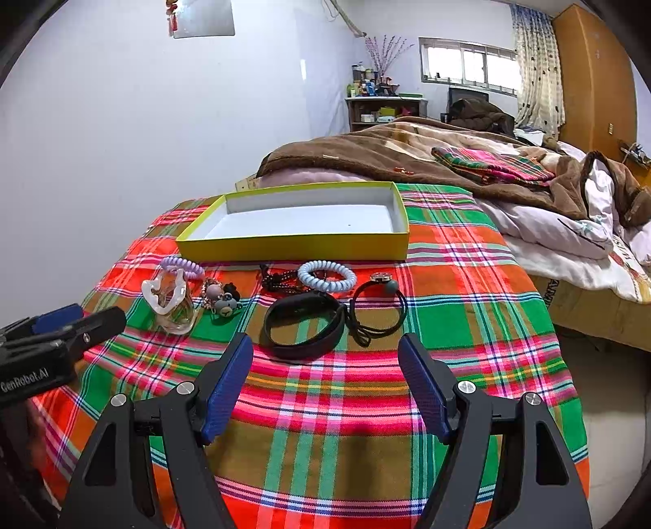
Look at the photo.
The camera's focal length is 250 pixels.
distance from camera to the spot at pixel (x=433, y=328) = 18.3 centimeters
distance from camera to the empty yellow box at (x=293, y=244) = 25.5 centimeters
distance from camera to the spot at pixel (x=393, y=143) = 72.0 centimeters
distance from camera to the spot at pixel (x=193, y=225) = 31.5 centimeters
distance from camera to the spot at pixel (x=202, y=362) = 17.9 centimeters
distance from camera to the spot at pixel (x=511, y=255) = 23.7 centimeters
